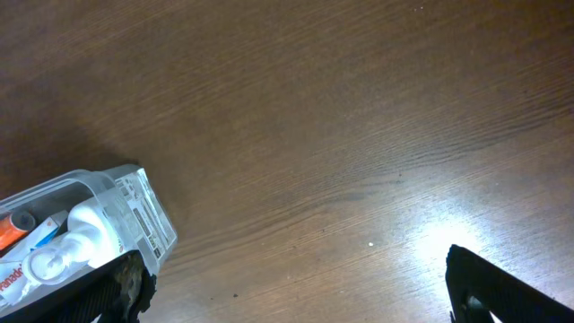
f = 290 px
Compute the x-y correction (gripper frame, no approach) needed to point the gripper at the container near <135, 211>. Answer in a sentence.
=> To center the container near <135, 211> on the tool axis, the gripper moves 5.9 inches left and 3.7 inches down.
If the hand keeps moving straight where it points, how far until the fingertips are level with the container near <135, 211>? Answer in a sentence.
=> Along the gripper's pointing direction, the container near <135, 211> lies ahead of the fingertips by 6.6 inches.
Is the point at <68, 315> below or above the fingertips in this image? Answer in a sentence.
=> In the image, the point at <68, 315> is below the fingertips.
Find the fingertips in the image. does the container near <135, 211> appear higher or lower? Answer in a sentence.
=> In the image, the container near <135, 211> appears higher than the fingertips.
